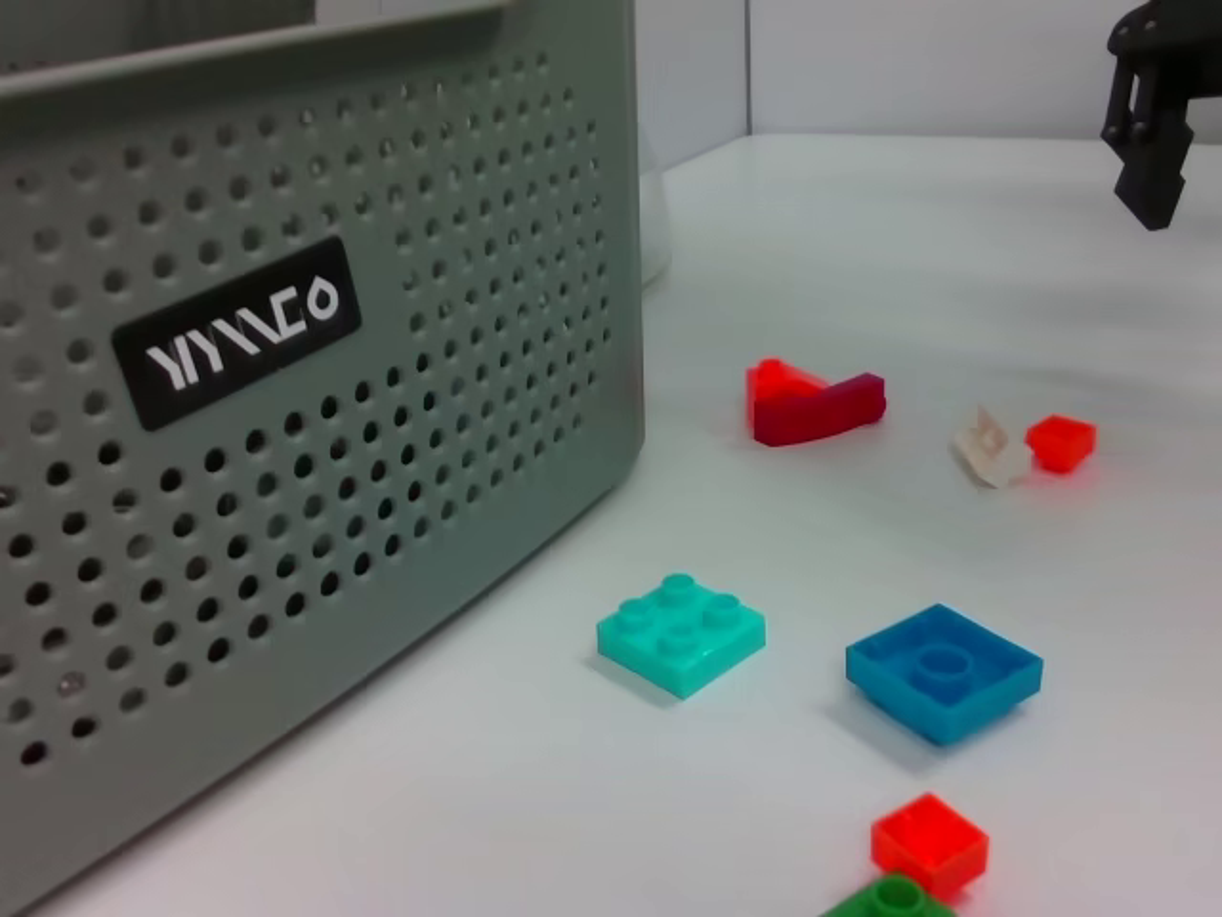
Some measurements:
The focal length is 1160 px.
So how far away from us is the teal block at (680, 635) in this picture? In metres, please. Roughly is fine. Approximately 0.29m
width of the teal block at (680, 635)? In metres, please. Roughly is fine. Approximately 0.03m
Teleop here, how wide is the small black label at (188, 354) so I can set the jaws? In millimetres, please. Approximately 21mm
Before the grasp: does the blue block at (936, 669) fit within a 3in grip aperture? Yep
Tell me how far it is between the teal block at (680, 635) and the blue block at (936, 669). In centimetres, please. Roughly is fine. Approximately 6cm
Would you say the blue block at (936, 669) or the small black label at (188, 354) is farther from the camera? The blue block
